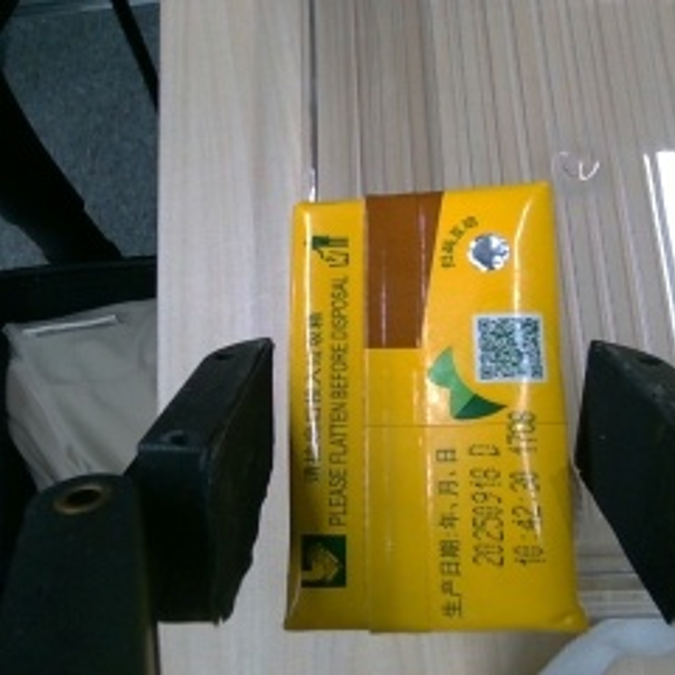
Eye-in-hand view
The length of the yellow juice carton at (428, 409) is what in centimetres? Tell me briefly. 6.1 cm end to end.
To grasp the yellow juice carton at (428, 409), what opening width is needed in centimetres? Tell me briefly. I'd estimate 3.8 cm.
